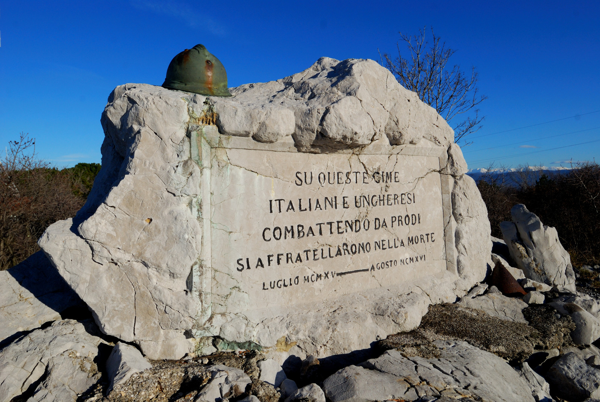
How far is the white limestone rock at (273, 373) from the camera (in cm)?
259.2
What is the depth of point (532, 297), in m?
3.947
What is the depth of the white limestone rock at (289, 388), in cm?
244.1
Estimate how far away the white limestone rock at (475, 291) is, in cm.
405.5
